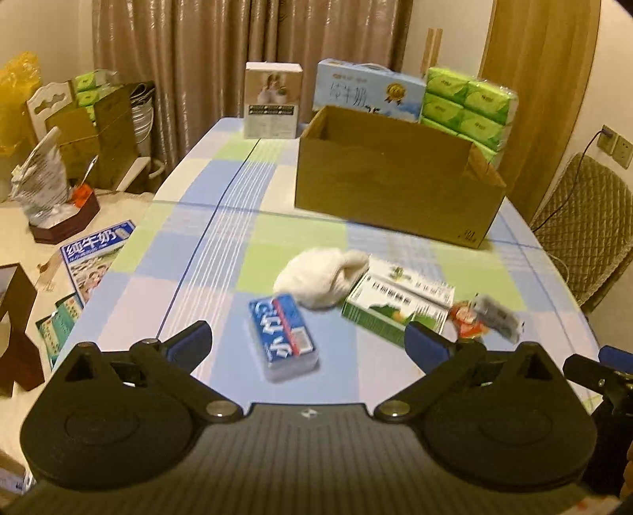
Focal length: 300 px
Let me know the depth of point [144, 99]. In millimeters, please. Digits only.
1177
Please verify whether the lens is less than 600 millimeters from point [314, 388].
Yes.
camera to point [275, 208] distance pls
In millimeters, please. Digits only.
486
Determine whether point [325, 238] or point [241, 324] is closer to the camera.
point [241, 324]
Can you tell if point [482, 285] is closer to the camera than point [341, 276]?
No.
